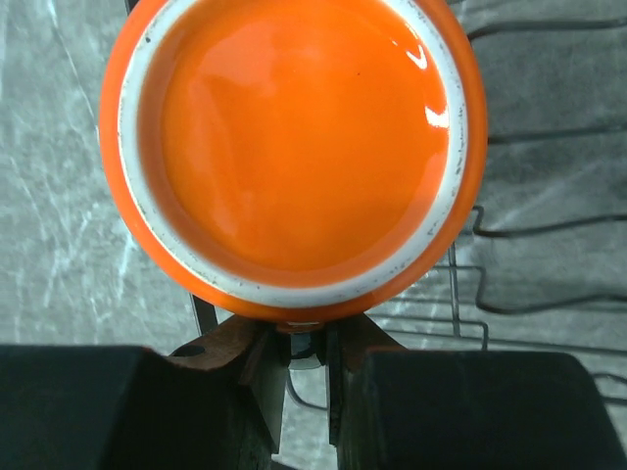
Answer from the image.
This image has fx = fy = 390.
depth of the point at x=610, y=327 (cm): 19
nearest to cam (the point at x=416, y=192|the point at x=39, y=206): point at x=416, y=192
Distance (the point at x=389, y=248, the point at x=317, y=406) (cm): 24
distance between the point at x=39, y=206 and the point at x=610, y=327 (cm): 46
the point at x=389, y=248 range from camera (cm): 8
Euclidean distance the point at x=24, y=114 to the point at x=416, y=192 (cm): 39
